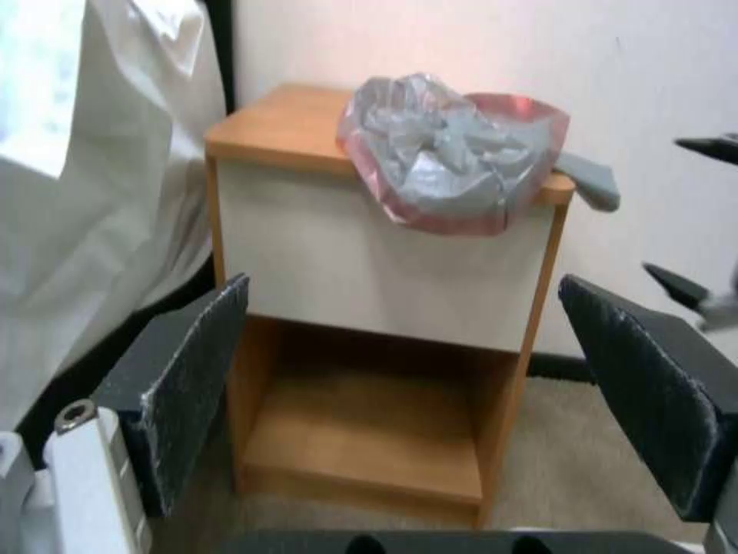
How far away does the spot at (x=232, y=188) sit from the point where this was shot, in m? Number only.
0.406
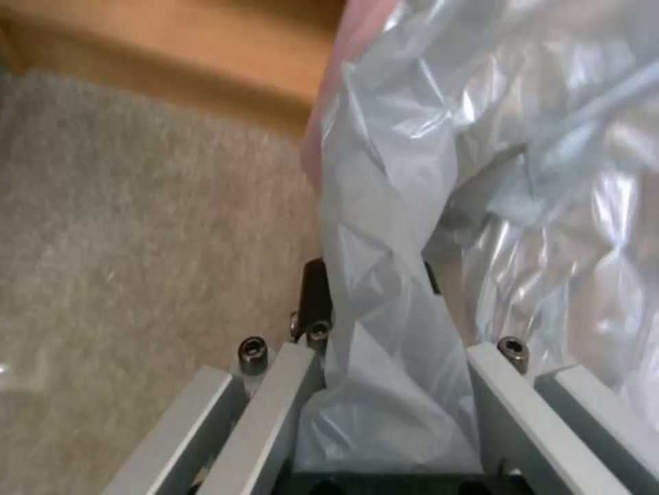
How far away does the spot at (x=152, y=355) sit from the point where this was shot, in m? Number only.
0.320
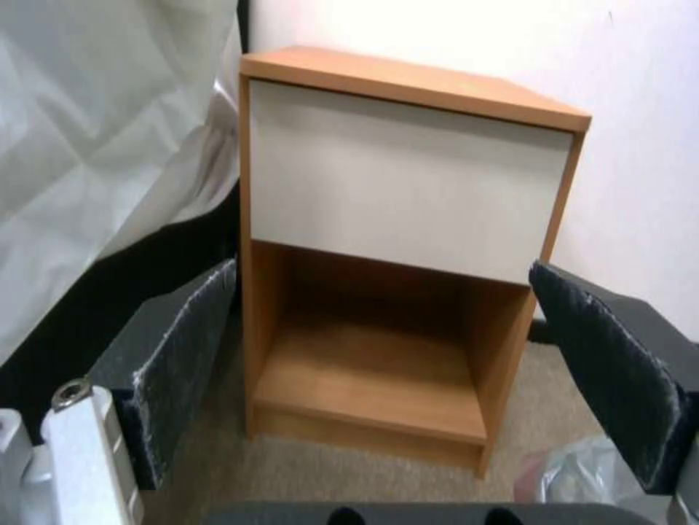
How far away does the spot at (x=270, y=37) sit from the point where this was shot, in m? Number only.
0.686
